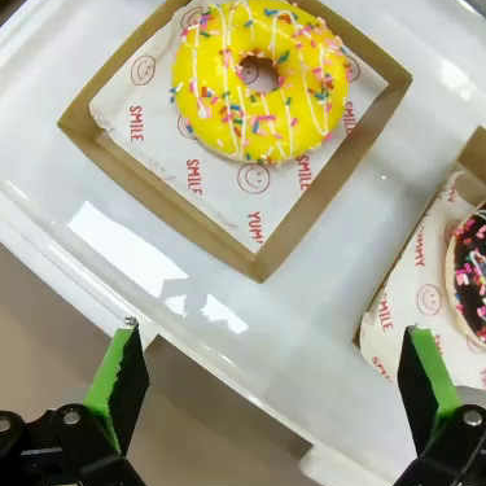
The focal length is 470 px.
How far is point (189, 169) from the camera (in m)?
0.25
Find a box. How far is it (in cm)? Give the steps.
Location: (77, 123)
Endpoints: (138, 29), (340, 187)
Apparent span = √((340 - 138)² + (187 - 29)²) = 256 px
Physical span ≈ 13.6 cm
Depth = focal length × physical span / apparent span = 470 × 13.6 / 256 = 25.0 cm
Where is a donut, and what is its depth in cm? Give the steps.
Location: (244, 123)
Endpoints: (172, 72), (348, 89)
Apparent span = √((348 - 172)² + (89 - 72)²) = 177 px
Physical span ≈ 9.1 cm
Depth = focal length × physical span / apparent span = 470 × 9.1 / 177 = 24.2 cm
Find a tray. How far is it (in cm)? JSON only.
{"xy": [272, 340], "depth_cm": 24.3}
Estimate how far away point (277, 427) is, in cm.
24.2
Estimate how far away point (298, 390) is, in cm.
23.8
